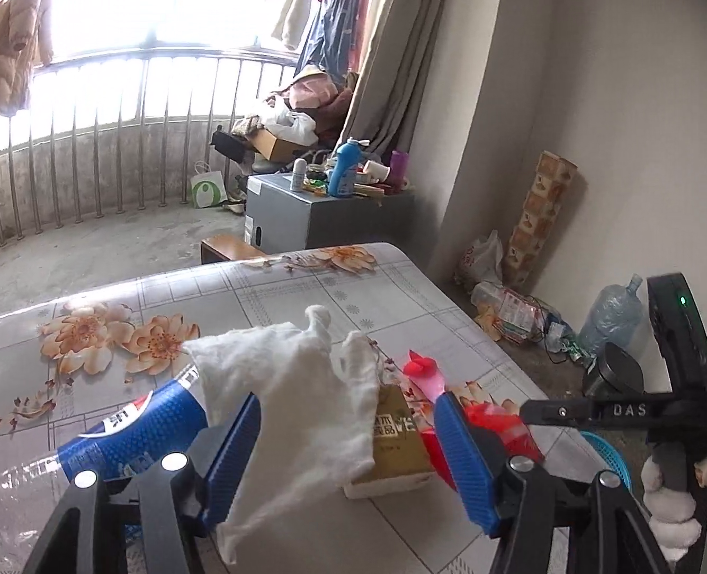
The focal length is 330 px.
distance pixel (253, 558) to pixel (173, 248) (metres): 1.50
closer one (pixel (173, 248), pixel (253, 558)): pixel (253, 558)
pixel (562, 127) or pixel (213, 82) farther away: pixel (213, 82)
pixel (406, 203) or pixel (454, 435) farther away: pixel (406, 203)
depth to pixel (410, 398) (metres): 0.24
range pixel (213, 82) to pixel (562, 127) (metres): 1.99
